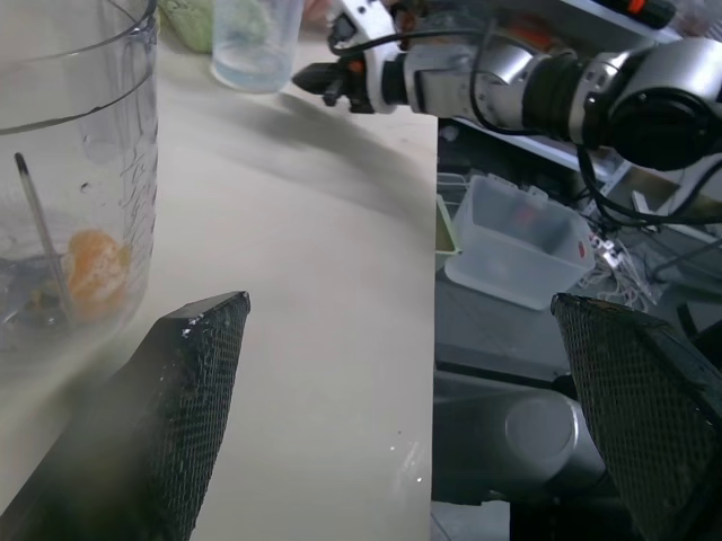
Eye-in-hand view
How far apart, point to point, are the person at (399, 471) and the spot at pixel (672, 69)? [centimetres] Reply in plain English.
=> No person in view, so I can't say.
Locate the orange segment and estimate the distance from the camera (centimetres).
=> (93, 260), 18.9 centimeters
